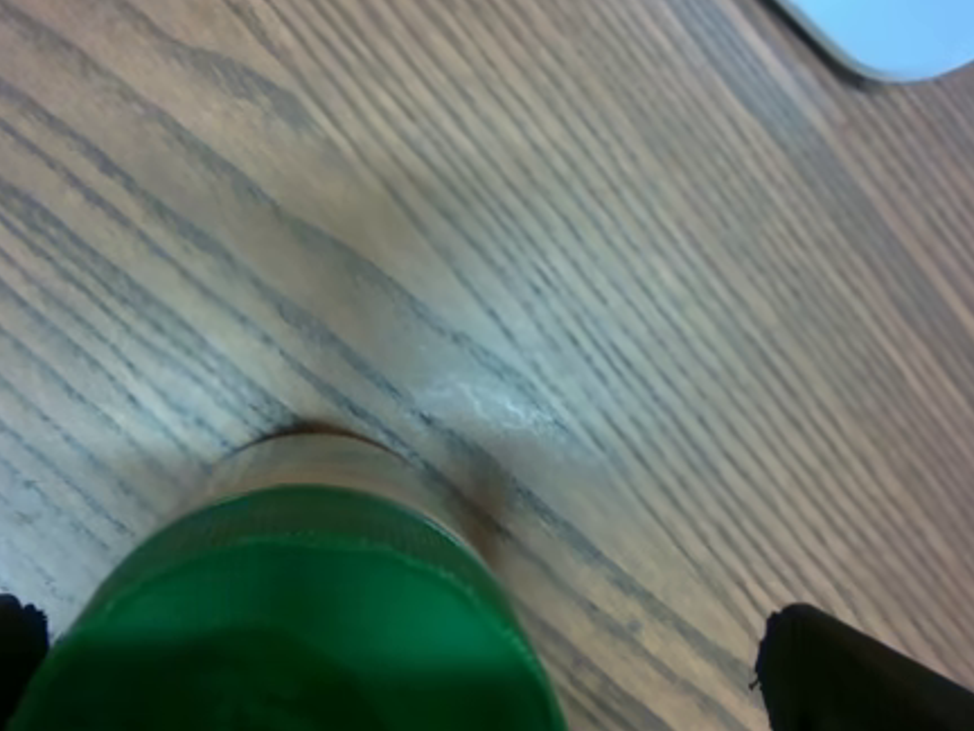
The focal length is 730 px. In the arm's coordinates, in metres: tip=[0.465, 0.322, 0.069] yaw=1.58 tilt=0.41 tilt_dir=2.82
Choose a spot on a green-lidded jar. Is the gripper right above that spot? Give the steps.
Green-lidded jar: pixel (294, 644)
Going straight down, the gripper lands at: (416, 640)
Error right in the picture: about -0.015 m
Error up in the picture: about 0.008 m
Picture right, in the arm's axes = (cos(yaw), sin(yaw)) = (cos(1.58), sin(1.58)) = (-0.009, 1.000)
Picture up, in the arm's axes = (-sin(yaw), cos(yaw)) = (-1.000, -0.009)
Move = error right * picture right + error up * picture up = -0.015 * (-0.009, 1.000) + 0.008 * (-1.000, -0.009) = (-0.008, -0.015) m
Target = tip + move = (0.465, 0.322) + (-0.008, -0.015) = (0.457, 0.307) m
Length of the move = sqrt((-0.008)^2 + (-0.015)^2) = 0.017 m
Lined up (within 0.02 m)? 0.017 < 0.02, so yes
